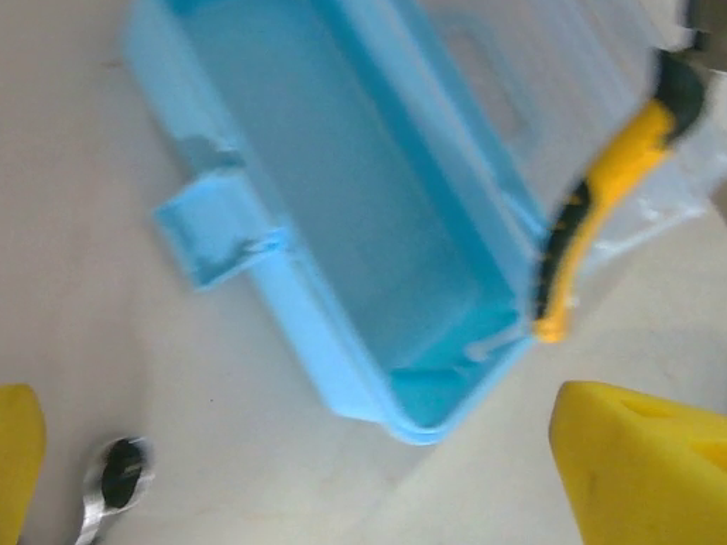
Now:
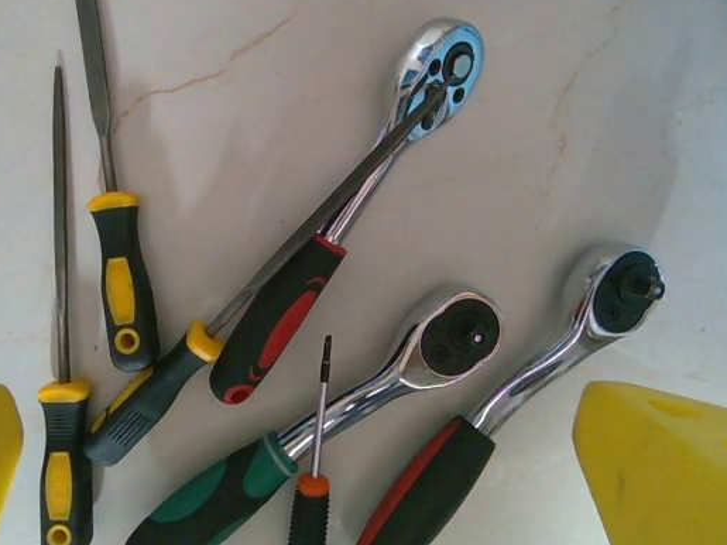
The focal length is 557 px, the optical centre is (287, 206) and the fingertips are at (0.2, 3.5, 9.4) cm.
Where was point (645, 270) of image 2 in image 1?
[129, 458]
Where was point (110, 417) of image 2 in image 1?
out of view
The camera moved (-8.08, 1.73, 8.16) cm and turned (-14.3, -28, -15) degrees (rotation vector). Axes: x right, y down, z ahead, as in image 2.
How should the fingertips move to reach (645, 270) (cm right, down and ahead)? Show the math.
Same point in image 1: (129, 458)
Lens distortion: small
Without the rotation = (129, 458) rotated by (14.3, 28, 15) degrees = (370, 289)
Shift in x = 370 - 645 = -275 px
Pixels from centre = 370 - 287 = 83 px
Depth = (focal length × move right - pixels from centre × move ahead) / shift = (557 × (-8.08) - 83 × 8.16) / (-275) = (-4500.56 - 677.28) / (-275) = -5177.84 / (-275) = 18.8 cm
Right of the camera ≈ 12.3 cm
Down from the camera ≈ 2.2 cm
From the fingertips = (right, down, depth) - fingertips = (12.3, 2.2, 18.8) - (0.2, 3.5, 9.4) = (12.1, -1.3, 9.4) cm
Would the fingertips close on that exact spot? no
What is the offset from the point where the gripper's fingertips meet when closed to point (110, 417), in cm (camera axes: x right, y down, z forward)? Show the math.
Same point in image 1: out of view, so can't triangulate
Estimated depth ≈ 18.4 cm
Right of the camera = (x - centre x) × depth / focal length = (110 - 287) × 18.4 / 557 = -5.8 cm
Down from the camera = (y - centre y) × depth / focal length = (417 - 206) × 18.4 / 557 = 7.0 cm
From the fingertips = (right, down, depth) - fingertips = (-5.8, 7.0, 18.4) - (0.2, 3.5, 9.4) = (-6.0, 3.5, 9.0) cm
Would the fingertips close on that exact spot? no
